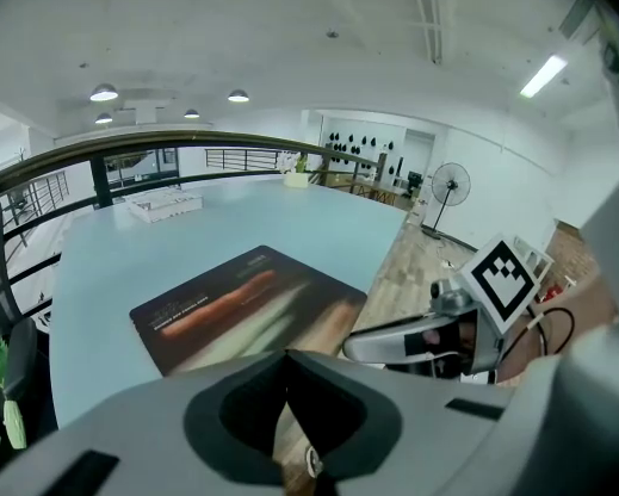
Where along the depth axis is the small potted plant at (297, 174), counting from the camera?

0.9 m.

I'm trying to figure out how much farther back the surface at (427, 185) is than the surface at (360, 180). Any idea?

Estimated 1.6 m.

depth of the surface at (175, 116) relative to the surface at (268, 261), how much more

4.3 m more distance.

Which one is closer to the lens, the surface at (415, 227) or the surface at (363, 259), in this image?

The surface at (363, 259) is closer to the camera.

The surface at (245, 130) is how far from the camera?

5.4 m or so.

What's the straight distance from the surface at (360, 180) over to the small potted plant at (297, 174)?

Around 1.5 m.

If I drew a straight line from the surface at (363, 259) to the surface at (268, 261), how long would it be?

0.2 m or so.

